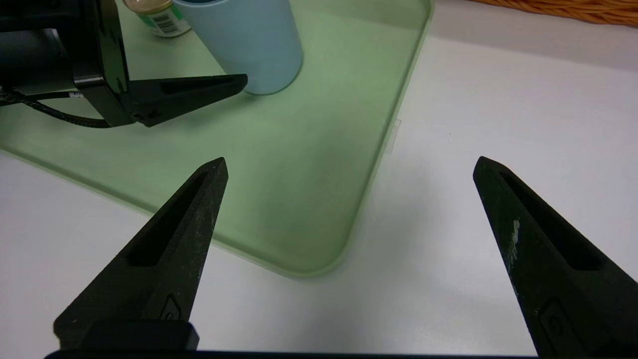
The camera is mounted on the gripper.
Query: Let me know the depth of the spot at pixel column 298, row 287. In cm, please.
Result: 22.9 cm
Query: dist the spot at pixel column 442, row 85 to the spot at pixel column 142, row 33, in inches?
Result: 11.8 in
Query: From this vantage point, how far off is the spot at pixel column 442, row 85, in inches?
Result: 10.2 in
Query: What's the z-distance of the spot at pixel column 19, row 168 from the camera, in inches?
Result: 12.0 in
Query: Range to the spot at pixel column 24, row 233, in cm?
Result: 28.0 cm
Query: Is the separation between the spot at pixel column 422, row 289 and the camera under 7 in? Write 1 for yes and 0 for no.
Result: 0
